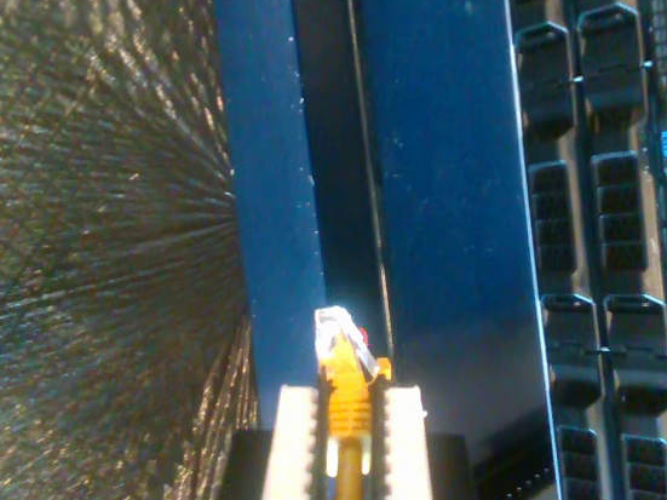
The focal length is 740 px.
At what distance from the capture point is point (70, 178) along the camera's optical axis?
27.3 centimetres

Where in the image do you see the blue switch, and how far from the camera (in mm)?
(446, 199), 489 mm

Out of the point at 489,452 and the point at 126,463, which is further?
the point at 489,452

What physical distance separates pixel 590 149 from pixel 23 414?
228 mm

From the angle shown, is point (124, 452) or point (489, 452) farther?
point (489, 452)

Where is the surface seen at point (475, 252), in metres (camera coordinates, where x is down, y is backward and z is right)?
(0.002, -0.513, 0.099)

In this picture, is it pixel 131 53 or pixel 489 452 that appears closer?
pixel 131 53

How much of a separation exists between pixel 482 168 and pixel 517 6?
224 millimetres

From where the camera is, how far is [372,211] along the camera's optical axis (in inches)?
15.22

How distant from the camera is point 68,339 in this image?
0.27 meters

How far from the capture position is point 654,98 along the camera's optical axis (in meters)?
0.27

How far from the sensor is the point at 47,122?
267mm

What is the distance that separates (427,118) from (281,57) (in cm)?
11.6

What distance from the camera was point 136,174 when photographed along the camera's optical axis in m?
0.29

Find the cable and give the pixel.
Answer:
(350, 398)

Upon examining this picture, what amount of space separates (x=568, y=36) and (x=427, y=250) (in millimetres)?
209

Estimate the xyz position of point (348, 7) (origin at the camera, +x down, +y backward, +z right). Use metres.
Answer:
(-0.127, -0.387, 0.008)

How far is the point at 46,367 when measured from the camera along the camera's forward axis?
0.26 meters

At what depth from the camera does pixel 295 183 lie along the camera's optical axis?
1.322 ft
